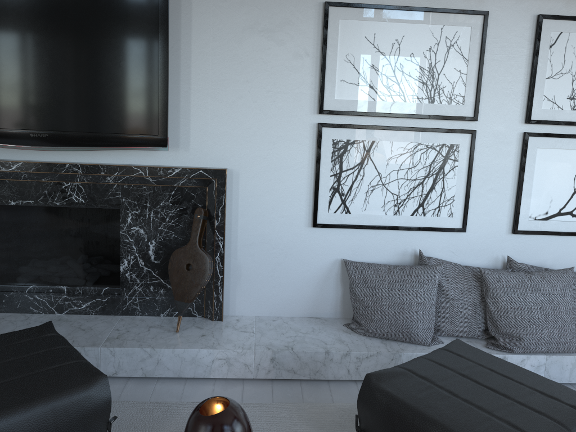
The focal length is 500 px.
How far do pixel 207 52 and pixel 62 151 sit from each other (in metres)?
0.81

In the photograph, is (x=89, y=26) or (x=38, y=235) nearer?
(x=89, y=26)

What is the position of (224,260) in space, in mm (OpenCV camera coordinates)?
(-314, 315, 2450)

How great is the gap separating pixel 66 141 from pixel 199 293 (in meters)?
0.97

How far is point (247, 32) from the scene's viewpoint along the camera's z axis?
236cm

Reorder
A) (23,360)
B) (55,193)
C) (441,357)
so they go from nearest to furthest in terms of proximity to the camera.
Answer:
(23,360) < (441,357) < (55,193)

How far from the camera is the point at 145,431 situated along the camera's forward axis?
1.85m

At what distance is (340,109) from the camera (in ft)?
7.96

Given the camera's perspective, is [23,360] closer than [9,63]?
Yes

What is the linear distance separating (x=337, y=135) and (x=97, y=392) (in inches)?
60.4

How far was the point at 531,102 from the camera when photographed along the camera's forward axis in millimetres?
2466

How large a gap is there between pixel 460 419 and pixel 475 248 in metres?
1.34

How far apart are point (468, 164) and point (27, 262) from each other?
2268mm

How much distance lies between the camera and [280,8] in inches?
92.6

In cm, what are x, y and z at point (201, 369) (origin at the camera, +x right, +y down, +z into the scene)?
(-38, 77, 221)

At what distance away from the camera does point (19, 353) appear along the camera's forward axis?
1636 mm

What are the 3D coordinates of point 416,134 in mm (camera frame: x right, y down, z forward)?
(636, -303, 2467)

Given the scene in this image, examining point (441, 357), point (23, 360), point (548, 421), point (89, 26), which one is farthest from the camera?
point (89, 26)

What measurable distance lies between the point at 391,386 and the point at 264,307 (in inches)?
44.2

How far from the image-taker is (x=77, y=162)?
7.91 feet

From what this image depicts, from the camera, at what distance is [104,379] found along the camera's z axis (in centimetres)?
153

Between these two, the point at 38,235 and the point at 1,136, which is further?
the point at 38,235

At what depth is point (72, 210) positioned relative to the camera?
246cm
